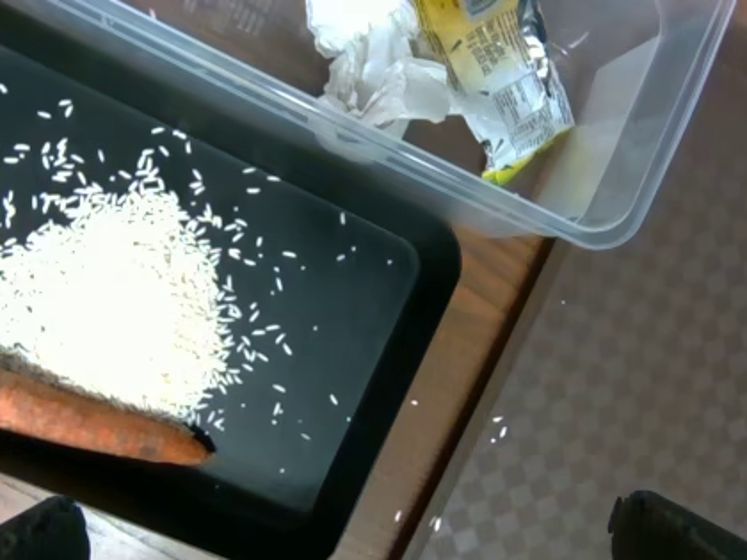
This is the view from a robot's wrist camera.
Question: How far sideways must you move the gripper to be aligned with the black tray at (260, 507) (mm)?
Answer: Around 44 mm to the left.

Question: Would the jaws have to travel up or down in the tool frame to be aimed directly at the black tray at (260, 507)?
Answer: Go down.

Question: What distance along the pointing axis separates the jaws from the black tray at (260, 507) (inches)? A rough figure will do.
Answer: It's 6 in.

